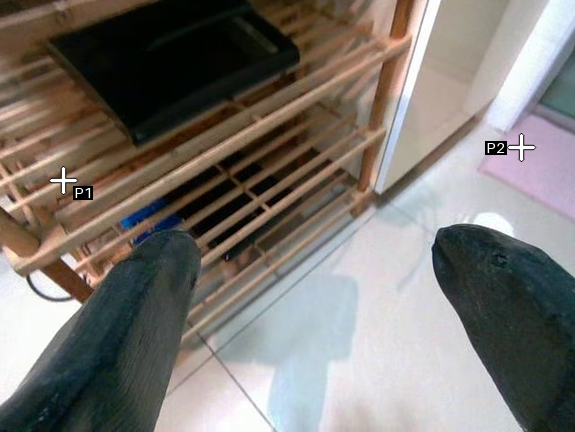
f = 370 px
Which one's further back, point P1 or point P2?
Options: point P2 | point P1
point P2
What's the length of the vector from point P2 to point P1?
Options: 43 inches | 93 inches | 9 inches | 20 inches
43 inches
